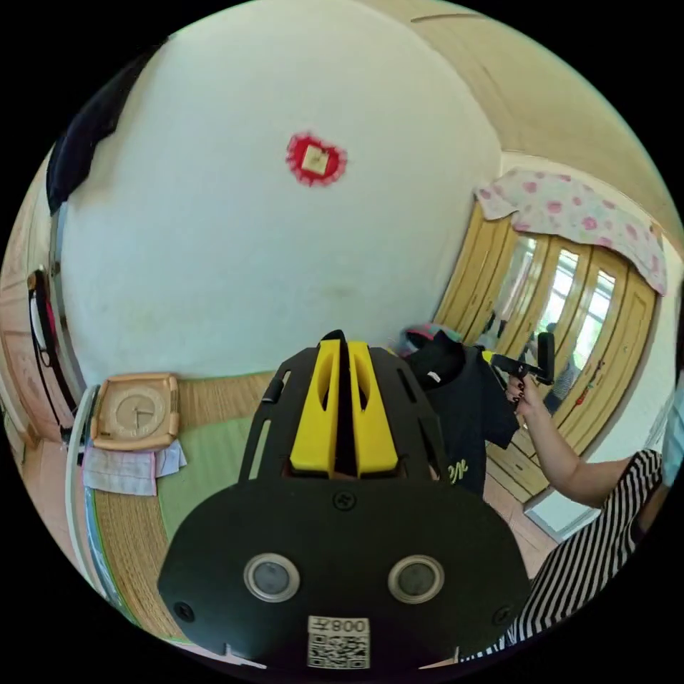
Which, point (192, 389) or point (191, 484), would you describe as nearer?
point (191, 484)

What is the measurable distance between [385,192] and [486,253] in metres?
1.07

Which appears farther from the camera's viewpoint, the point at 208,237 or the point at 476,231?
the point at 476,231

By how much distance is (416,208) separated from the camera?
1.10 meters

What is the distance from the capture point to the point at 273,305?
93.0 centimetres

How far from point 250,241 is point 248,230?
0.150ft

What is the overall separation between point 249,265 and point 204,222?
0.26 m

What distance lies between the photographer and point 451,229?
1.39m

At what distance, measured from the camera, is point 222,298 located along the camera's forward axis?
2.530 ft

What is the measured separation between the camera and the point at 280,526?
3.9 centimetres

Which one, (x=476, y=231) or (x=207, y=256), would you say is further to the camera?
(x=476, y=231)

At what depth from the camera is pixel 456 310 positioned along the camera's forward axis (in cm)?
164.2

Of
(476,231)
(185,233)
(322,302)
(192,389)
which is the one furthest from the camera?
(476,231)

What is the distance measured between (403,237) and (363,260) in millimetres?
355

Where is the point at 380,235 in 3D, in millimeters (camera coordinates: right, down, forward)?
(221, -623, 1070)

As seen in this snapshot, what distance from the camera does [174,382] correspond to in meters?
0.69

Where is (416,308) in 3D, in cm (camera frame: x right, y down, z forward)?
(62.8, -29.0, 161.8)

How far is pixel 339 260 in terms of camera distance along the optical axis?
1.01m

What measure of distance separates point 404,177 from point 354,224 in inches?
19.10

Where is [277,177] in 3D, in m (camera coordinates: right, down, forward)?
(-0.268, -0.682, 0.651)

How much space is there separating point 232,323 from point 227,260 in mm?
285

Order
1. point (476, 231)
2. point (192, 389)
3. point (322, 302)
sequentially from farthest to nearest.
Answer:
point (476, 231) > point (322, 302) > point (192, 389)

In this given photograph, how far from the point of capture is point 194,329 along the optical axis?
2.449ft
